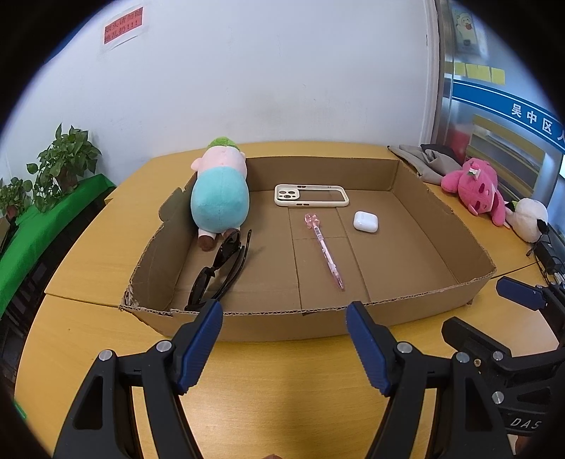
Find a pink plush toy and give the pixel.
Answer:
(473, 187)

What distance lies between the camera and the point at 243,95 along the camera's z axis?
2.300ft

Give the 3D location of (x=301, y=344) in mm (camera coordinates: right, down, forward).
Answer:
(19, 109, 218)

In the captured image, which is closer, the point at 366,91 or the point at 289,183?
the point at 289,183

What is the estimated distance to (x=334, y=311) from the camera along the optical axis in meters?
0.16

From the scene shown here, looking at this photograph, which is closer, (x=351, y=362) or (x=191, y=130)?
(x=351, y=362)

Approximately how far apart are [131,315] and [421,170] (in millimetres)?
797

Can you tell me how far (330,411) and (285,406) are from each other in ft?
0.14

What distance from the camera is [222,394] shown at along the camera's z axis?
17.3 cm

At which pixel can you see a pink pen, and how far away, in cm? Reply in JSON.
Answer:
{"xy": [325, 247], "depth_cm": 31.5}

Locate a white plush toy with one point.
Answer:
(528, 217)

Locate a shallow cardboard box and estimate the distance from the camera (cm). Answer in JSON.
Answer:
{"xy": [417, 304], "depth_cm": 17.7}

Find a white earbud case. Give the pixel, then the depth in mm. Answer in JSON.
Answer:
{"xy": [366, 221], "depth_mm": 344}

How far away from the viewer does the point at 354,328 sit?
0.10 metres

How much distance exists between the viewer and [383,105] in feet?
2.40

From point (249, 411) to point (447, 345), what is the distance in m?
0.24

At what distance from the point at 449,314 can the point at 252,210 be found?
376 millimetres

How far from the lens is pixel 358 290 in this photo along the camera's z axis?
264 mm

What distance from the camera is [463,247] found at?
0.25 m

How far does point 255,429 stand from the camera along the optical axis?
14.7 centimetres

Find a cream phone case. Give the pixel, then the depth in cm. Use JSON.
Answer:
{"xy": [311, 195], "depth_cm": 44.4}

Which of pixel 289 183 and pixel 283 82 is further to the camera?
pixel 283 82

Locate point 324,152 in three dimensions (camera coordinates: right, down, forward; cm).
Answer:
(14.6, -32.7, 71.7)
